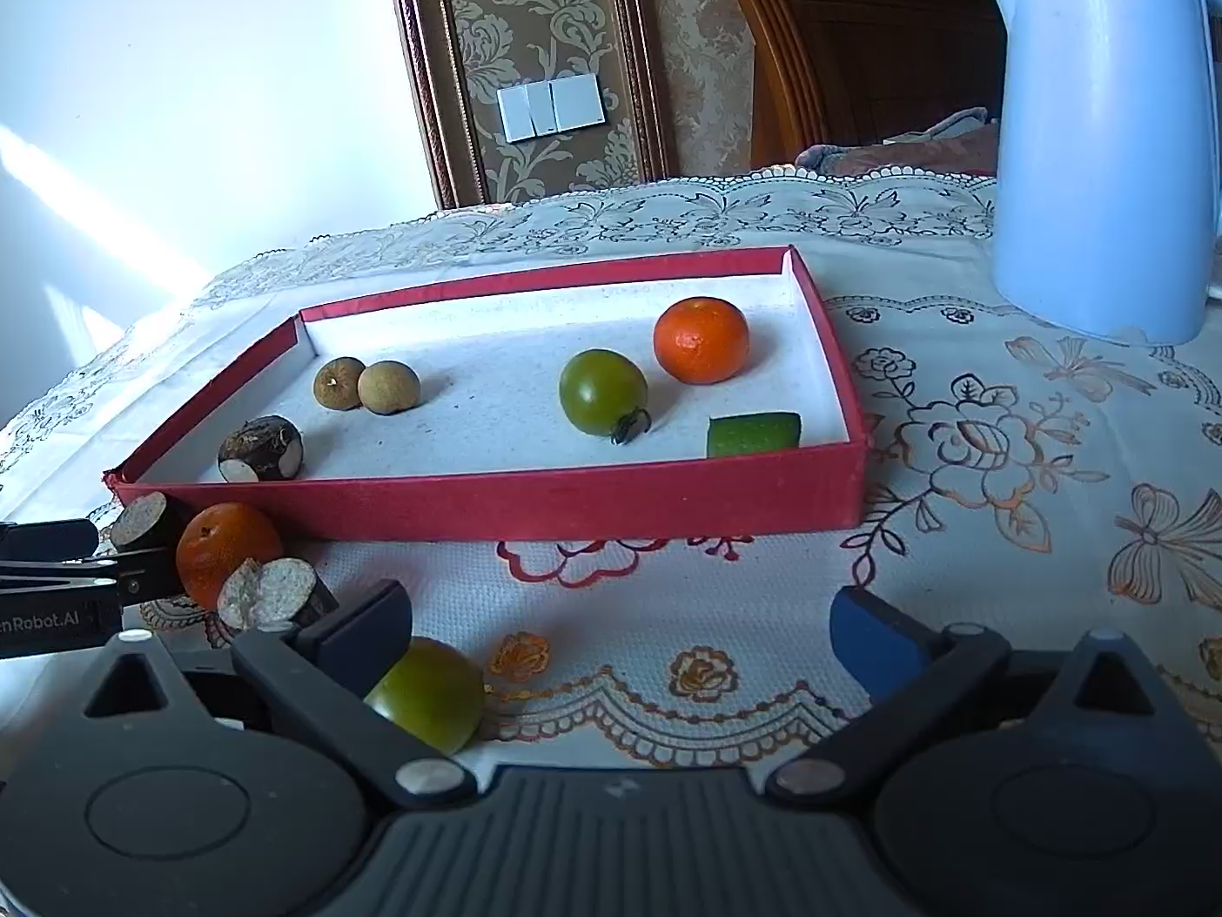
1. If columns are counted from the image's left edge, is the green tomato @ column 429, row 691's column number minus the mandarin @ column 701, row 340's positive or negative?
negative
2. Sorting items by how far they are from the camera, farthest first, does the green tomato @ column 429, row 691 come after the pale blue kettle?
yes
3. Sorting detections by x descending, would the pale blue kettle come before or after an object sitting exactly at the image centre?
before
4. First claim: the green tomato @ column 429, row 691 is not nearer the camera than the pale blue kettle. Second claim: the pale blue kettle is not nearer the camera than the green tomato @ column 429, row 691. Which is mistaken, the first claim or the second claim?
the first claim
5. Suppose a caption reads 'the mandarin @ column 701, row 340 appears on the right side of the pale blue kettle'. Is the caption correct?
no
